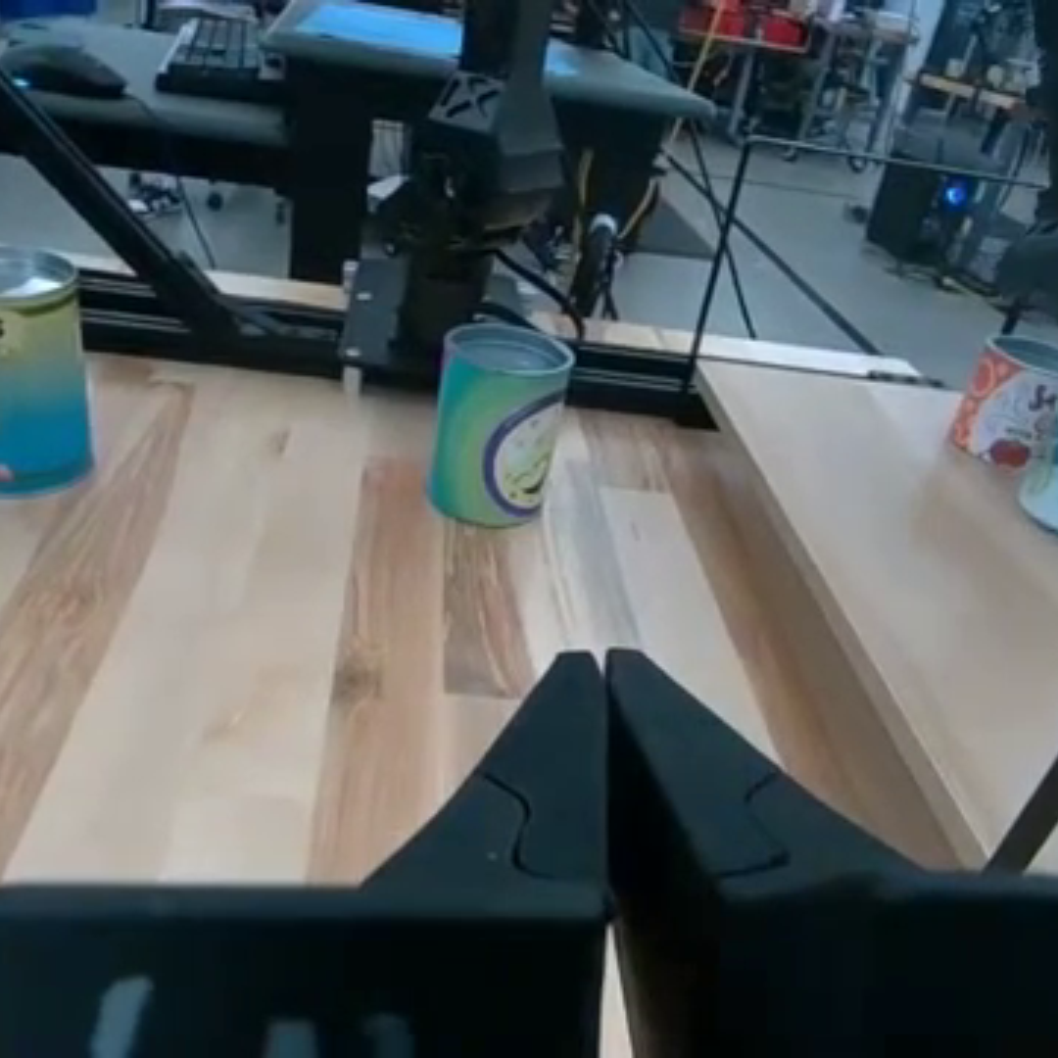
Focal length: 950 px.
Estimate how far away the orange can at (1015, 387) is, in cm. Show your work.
Actual size ≈ 7.0 cm
Edges: (985, 459), (1035, 343)
Apparent size = √((1035 - 985)² + (459 - 343)²) = 126 px
Distance = focal length × actual size / apparent size = 950 × 7.0 / 126 = 52.8 cm
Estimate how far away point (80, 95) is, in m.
0.98
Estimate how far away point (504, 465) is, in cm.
47.1
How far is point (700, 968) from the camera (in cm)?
6.3
